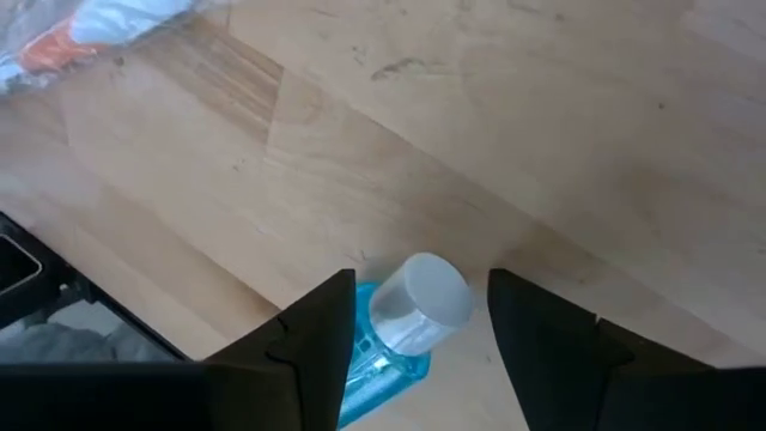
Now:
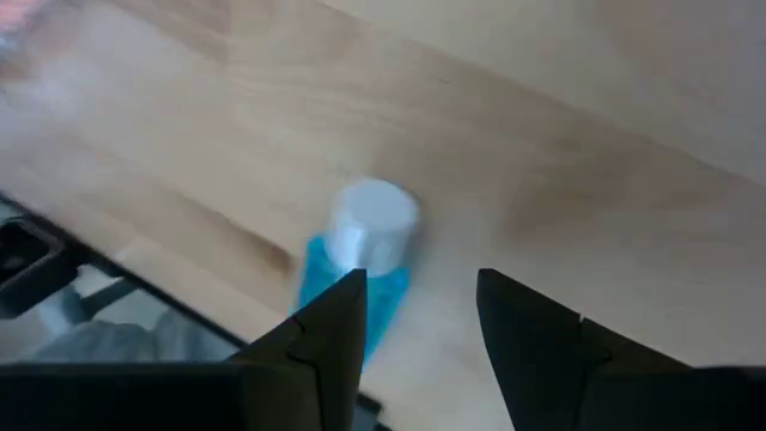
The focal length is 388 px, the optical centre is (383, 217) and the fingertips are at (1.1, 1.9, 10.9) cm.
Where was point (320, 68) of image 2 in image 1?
[354, 169]
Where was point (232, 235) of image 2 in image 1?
[234, 290]
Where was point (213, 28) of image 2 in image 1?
[258, 114]
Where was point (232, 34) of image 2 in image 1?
[275, 123]
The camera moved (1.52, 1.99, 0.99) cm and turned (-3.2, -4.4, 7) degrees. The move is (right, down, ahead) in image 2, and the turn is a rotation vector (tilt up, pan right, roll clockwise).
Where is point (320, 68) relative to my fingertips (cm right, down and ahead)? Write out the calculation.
Match in image 1: (354, 169)
Lens distortion: small
With the camera's turn undone = (354, 169) rotated by (3.2, 4.4, -7) degrees = (377, 149)
Disparity in y = 149 − 68 = 81 px
Pixels from centre = 149 − 217 = -68 px
Depth = (focal length × move down − pixels from centre × move ahead) / disparity = (388 × 1.99 − (-68) × 0.99) / 81 = (772.12 − (-67.32)) / 81 = 839.44 / 81 = 10.4 cm
Right of the camera = (x − centre x) × depth / focal length = (320 − 383) × 10.4 / 388 = -1.7 cm
Down from the camera = (y − centre y) × depth / focal length = (68 − 217) × 10.4 / 388 = -4.0 cm
From the fingertips = (right, down, depth) − fingertips = (-1.7, -4.0, 10.4) − (1.1, 1.9, 10.9) = (-2.8, -5.9, -0.5) cm
Between the fingers? no
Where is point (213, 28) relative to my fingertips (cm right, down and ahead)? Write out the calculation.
Match in image 1: (258, 114)
Lens distortion: small
With the camera's turn undone = (258, 114) rotated by (3.2, 4.4, -7) degrees = (276, 107)
Disparity in y = 107 − 28 = 79 px
Pixels from centre = 107 − 217 = -110 px
Depth = (focal length × move down − pixels from centre × move ahead) / disparity = (388 × 1.99 − (-110) × 0.99) / 79 = (772.12 − (-108.9)) / 79 = 881.02 / 79 = 11.2 cm
Right of the camera = (x − centre x) × depth / focal length = (213 − 383) × 11.2 / 388 = -4.9 cm
Down from the camera = (y − centre y) × depth / focal length = (28 − 217) × 11.2 / 388 = -5.5 cm
From the fingertips = (right, down, depth) − fingertips = (-4.9, -5.5, 11.2) − (1.1, 1.9, 10.9) = (-6.0, -7.4, 0.3) cm
Between the fingers? no
